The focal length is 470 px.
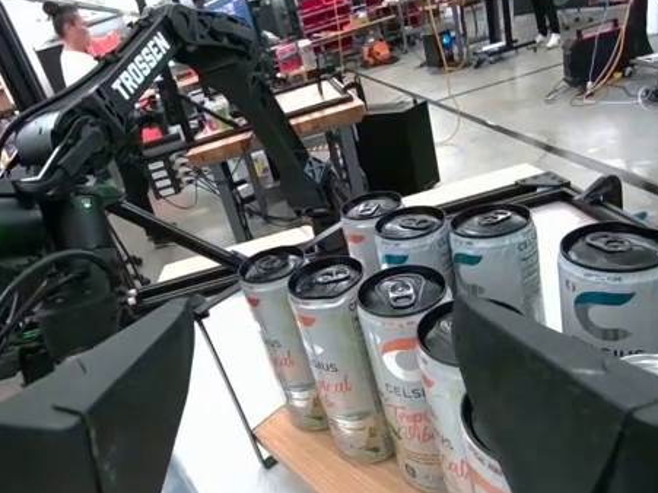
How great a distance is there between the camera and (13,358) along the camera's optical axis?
0.330 m

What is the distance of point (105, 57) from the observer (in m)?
0.387

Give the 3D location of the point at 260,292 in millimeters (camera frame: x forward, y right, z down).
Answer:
(343, -51, 34)

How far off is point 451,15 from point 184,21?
541.6 centimetres

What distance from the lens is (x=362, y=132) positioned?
2834mm

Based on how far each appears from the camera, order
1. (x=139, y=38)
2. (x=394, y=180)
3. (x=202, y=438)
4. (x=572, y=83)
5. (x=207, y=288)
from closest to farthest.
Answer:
(x=139, y=38), (x=202, y=438), (x=207, y=288), (x=394, y=180), (x=572, y=83)

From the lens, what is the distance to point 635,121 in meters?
3.096

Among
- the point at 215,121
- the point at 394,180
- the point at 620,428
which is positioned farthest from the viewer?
the point at 394,180

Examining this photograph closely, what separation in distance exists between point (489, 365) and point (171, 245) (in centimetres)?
307.9

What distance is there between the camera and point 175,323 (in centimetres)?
8.6

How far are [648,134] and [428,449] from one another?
3.197m

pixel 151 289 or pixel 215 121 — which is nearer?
pixel 151 289

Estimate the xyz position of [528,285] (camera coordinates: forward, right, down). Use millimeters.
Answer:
(328, 131, 26)

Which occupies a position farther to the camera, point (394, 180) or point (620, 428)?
point (394, 180)

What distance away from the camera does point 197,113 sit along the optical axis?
209.5 centimetres

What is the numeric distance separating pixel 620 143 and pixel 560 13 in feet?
8.883

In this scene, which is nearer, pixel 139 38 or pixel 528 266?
pixel 528 266

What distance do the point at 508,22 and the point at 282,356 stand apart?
5.597m

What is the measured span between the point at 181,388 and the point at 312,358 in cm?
24.0

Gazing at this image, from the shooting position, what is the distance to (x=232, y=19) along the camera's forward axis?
1.697 feet

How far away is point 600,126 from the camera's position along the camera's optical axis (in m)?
3.163

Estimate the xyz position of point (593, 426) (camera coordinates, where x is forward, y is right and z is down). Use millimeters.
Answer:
(70, 37, 25)

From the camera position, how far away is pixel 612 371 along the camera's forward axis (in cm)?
7.4
